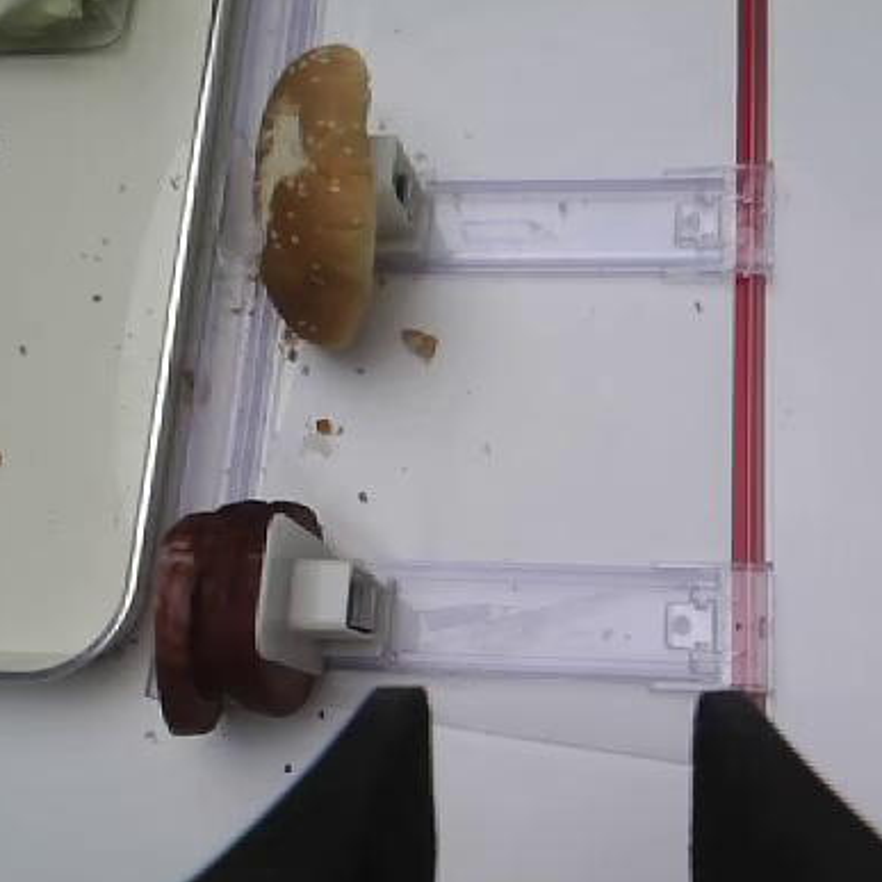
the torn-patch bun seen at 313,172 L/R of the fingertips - Left.
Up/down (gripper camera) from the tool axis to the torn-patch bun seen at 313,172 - Up.
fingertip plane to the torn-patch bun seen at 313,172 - 8.6 inches.
